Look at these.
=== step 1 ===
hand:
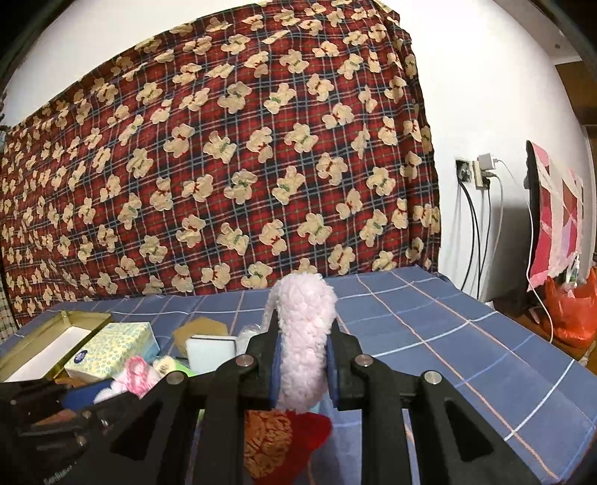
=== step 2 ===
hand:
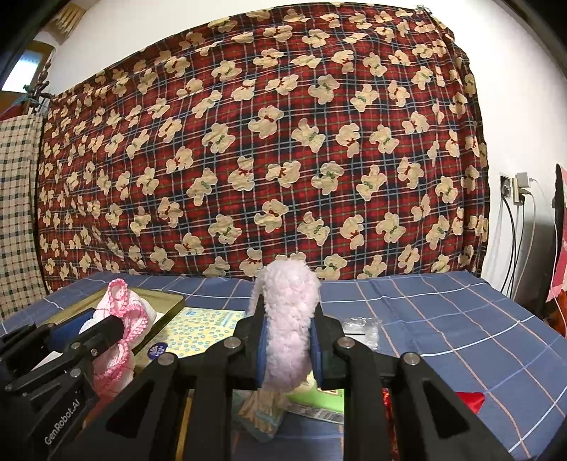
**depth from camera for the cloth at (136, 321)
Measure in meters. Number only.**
0.129

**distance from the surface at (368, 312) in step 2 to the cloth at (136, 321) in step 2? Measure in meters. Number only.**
0.342

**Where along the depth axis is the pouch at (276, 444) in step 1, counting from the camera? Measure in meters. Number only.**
0.111

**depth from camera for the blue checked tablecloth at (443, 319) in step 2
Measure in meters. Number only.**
0.283

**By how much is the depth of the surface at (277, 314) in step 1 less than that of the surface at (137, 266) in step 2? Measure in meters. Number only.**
0.418

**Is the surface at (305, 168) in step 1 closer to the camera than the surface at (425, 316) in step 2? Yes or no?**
no

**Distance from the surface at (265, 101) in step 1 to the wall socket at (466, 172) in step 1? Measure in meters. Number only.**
0.617

